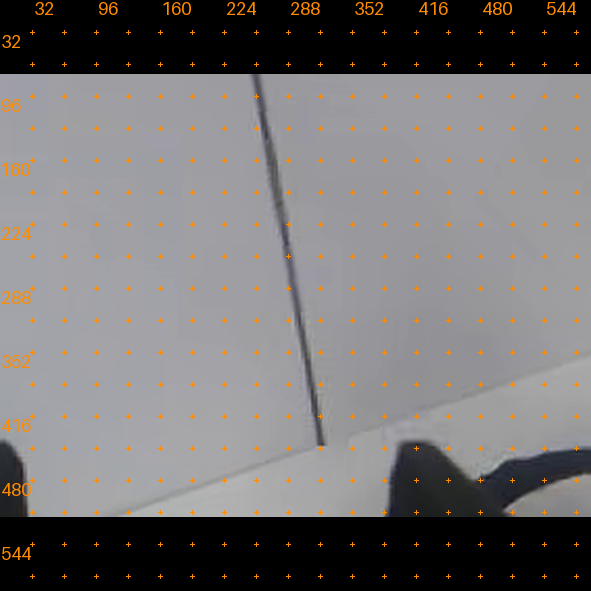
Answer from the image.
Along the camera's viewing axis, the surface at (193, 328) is 47.5 cm out.
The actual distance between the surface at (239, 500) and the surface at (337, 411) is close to 7.0 cm.
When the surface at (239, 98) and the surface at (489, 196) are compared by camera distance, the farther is the surface at (489, 196).
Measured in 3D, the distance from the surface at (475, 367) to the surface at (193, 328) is 15.8 cm.
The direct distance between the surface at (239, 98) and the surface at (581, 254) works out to 20.4 cm.
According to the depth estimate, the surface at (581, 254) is 52.2 cm from the camera.
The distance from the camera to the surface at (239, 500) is 54.5 cm.
